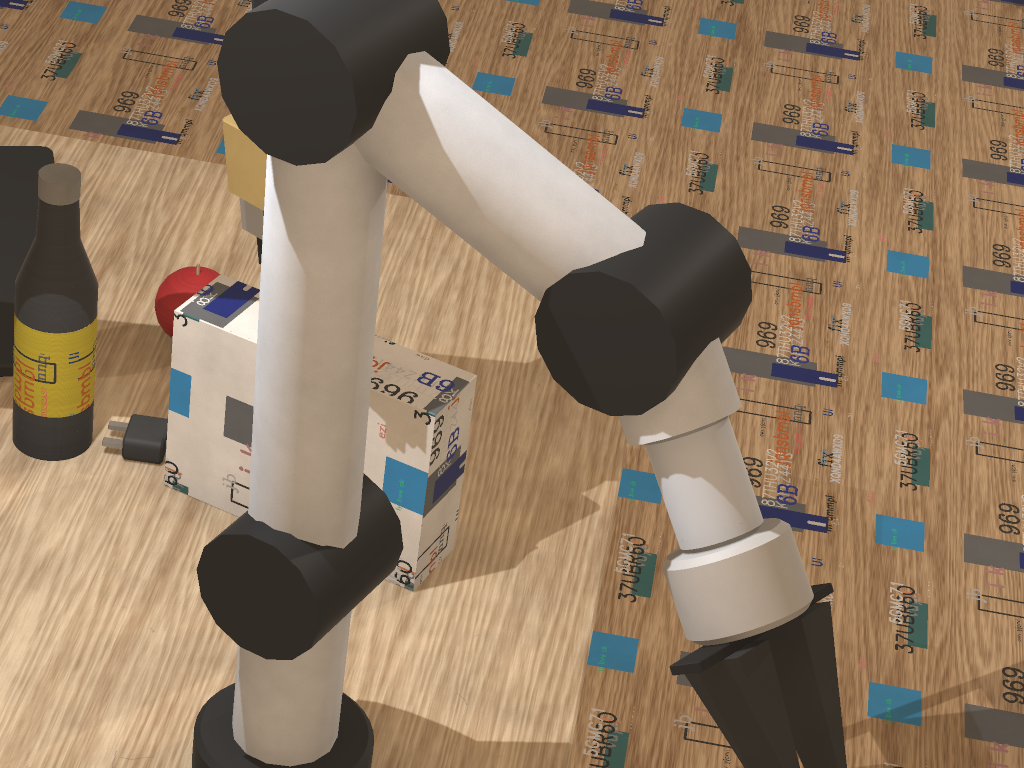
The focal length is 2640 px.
[request] Which one is closer to the lens, the plug at column 140, row 438 or the point at column 247, row 157, in this image?
[reply] The point at column 247, row 157.
[request] What depth does the camera see the point at column 555, row 237 at?
[reply] 4.7 ft.
[request] How far would I have to move to get from the bottle at column 55, row 327 to the plug at column 140, row 438 in a straight line?
[reply] 0.4 ft.
[request] Give an estimate of the distance between the point at column 562, row 86 and the point at column 180, row 489.
[reply] 6.6 ft.
[request] In the actual world, the point at column 170, row 299 is how far from the point at column 808, row 590?
[reply] 2.5 ft.
[request] Can you tell how far the bottle at column 55, row 327 is from the camera?
[reply] 6.3 ft.
[request] Is the point at column 562, row 86 or the point at column 170, row 299 the nearer one?
[reply] The point at column 170, row 299.
[request] From the camera, how far is the point at column 405, row 56?
[reply] 4.7 ft.
